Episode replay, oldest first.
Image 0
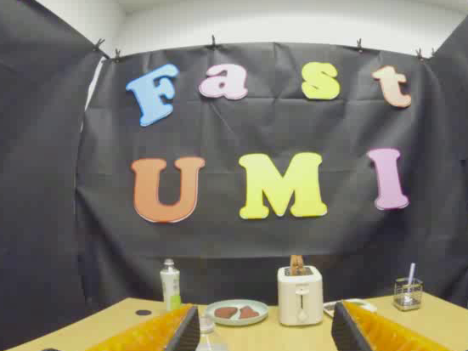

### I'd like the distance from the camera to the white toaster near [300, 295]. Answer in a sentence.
That's 25.2 inches.

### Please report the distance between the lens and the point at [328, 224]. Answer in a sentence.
The point at [328, 224] sits about 38.9 inches away.

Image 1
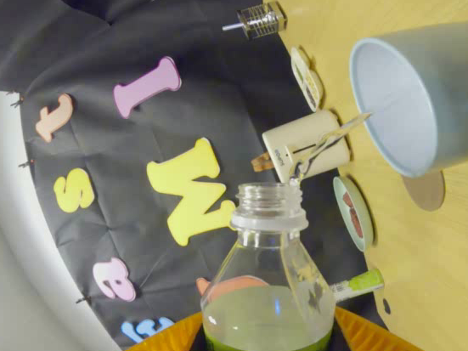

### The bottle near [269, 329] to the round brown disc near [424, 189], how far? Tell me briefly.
~12.4 inches

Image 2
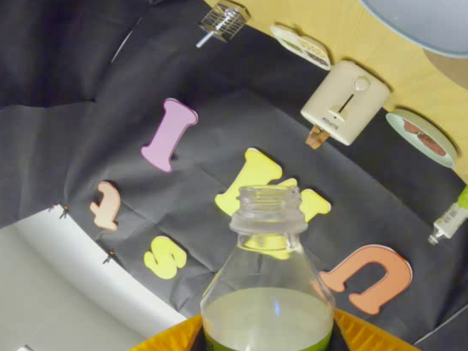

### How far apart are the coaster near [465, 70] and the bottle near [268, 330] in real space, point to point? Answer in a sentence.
I get 15.3 inches.

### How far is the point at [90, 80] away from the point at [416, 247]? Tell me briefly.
Just about 56.5 inches.

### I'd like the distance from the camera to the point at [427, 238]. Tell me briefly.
27.3 inches.

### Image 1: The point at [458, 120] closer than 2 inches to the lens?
No

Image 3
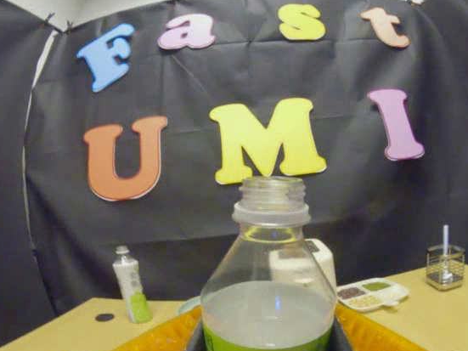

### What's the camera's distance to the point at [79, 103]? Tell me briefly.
34.6 inches.

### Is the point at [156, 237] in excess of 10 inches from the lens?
Yes

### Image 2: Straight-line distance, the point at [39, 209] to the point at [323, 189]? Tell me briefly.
55.7 inches

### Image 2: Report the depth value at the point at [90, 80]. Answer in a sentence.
It's 38.5 inches away.

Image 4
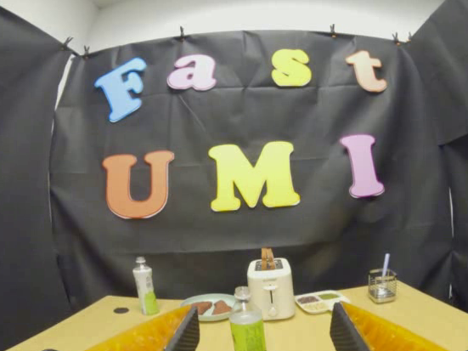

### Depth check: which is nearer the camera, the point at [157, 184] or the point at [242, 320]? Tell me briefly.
Should be the point at [242, 320].

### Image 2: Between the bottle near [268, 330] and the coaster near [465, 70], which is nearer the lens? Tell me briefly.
The bottle, I think.

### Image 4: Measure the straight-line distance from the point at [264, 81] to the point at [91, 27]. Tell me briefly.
Looks like 51.8 inches.

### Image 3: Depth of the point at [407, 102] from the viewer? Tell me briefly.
Approximately 32.3 inches.

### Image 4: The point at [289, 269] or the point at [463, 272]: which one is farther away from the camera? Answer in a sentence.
The point at [463, 272] is deeper.

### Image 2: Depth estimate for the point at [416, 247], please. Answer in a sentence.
It's roughly 28.2 inches from the lens.

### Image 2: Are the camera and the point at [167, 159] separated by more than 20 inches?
Yes

